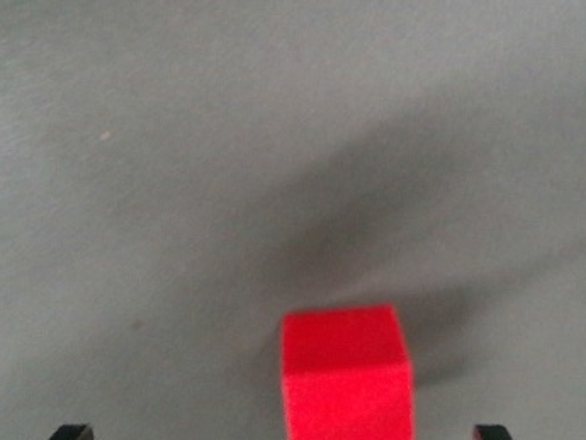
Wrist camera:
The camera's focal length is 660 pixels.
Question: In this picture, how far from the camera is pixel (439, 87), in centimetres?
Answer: The depth is 17.9cm.

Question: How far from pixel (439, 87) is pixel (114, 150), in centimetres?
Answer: 9.1cm or so.

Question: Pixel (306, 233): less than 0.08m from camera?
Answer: no

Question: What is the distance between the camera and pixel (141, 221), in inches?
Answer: Roughly 7.5in.

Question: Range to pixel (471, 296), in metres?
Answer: Looks like 0.200m.

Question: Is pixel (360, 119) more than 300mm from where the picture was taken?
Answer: no

